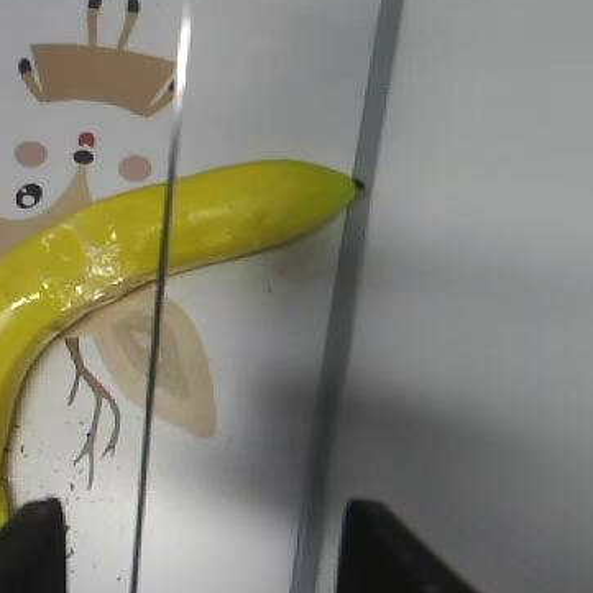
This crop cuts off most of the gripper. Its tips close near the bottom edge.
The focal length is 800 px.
Prompt: what's the side-to-side gap from the fingers to the banana
Response: 14 mm to the right

Prompt: Along the gripper frame's vertical axis, how far is the banana from where the gripper points?
Response: 19 mm up

Prompt: For a straight-on approach to the blade, what lateral and vertical repositioning does the gripper need first?
Response: 10 mm to the left / 12 mm up

Prompt: Forward distance along the tool axis, fingertips to the banana?
Response: 177 mm

